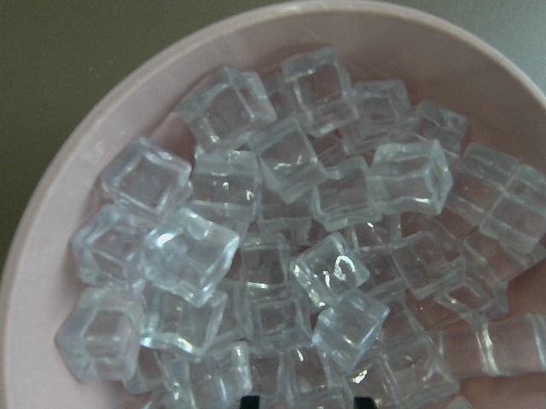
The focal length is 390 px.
Depth check: is the smooth round pink bowl at 51,256 in front of the spot at 235,247 from the camera's point of view?

yes

How much is the distance from the spot at 235,247 to the smooth round pink bowl at 51,256? Roughly is fine. Tell me briefly.

~6 cm

Can you tell how far the spot at 474,101 is from the camera? Roughly is fine. Answer in a sentence.

The camera is 15 cm from the spot at 474,101.

farther from camera: the spot at 43,73 or the spot at 189,74? Answer in a sentence.

That would be the spot at 43,73.

So how far away from us is the spot at 9,205 in this picture? Roughly is fine. Tell me briefly.

Maybe 18 cm.

